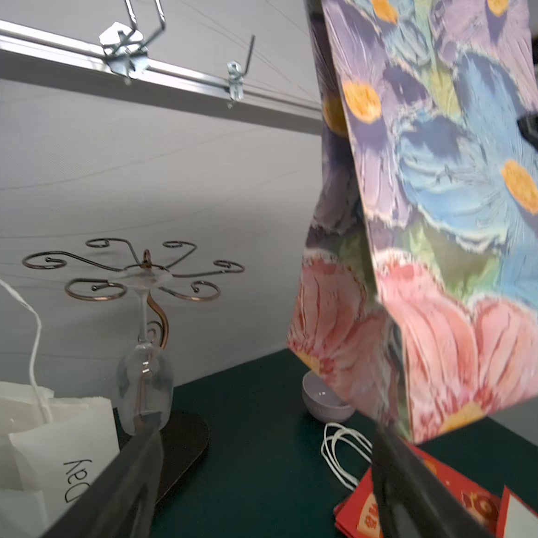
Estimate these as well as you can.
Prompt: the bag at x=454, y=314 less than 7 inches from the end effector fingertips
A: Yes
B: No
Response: A

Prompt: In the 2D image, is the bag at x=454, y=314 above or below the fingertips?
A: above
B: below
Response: A

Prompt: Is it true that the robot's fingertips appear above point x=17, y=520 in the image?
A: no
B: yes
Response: B

